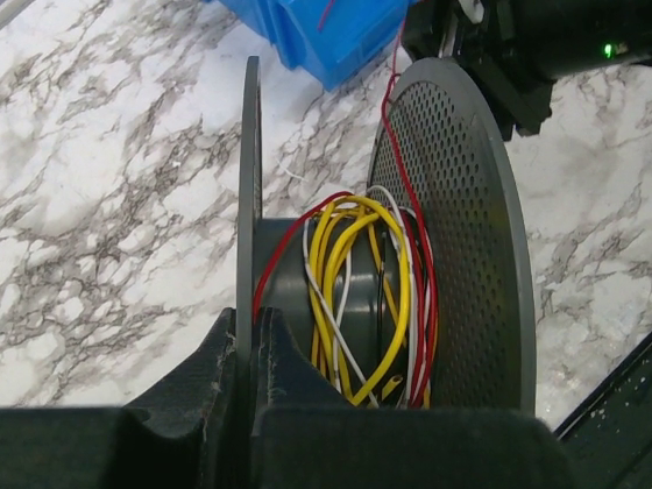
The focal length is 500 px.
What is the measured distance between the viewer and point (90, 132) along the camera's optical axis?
1.686 feet

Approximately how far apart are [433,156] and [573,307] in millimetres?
309

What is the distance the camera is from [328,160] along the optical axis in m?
0.48

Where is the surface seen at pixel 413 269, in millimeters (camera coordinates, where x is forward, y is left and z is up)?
(161, -27, -8)

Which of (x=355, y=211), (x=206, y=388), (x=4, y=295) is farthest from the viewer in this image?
(x=4, y=295)

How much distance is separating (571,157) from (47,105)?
0.53 meters

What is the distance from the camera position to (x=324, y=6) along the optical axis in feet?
1.72

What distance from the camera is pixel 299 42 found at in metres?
0.45

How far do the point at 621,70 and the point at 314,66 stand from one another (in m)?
0.28

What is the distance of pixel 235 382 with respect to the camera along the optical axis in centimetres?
8.8

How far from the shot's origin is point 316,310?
0.16 meters

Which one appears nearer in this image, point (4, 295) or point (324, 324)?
point (324, 324)

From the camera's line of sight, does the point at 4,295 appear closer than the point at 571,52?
No

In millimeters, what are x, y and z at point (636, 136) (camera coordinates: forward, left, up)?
(460, -266, 93)

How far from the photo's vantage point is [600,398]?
1.321 feet

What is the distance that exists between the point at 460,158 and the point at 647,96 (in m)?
0.41

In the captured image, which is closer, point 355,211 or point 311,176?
point 355,211

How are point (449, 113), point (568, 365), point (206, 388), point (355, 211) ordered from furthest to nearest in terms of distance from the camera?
point (568, 365) → point (355, 211) → point (449, 113) → point (206, 388)

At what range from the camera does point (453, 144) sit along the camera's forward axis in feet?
0.51

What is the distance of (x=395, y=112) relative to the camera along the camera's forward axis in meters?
0.21

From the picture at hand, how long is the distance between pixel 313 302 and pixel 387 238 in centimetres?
3.4

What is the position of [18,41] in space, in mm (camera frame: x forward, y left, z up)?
(561, 362, 239)

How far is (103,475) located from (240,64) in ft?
1.75
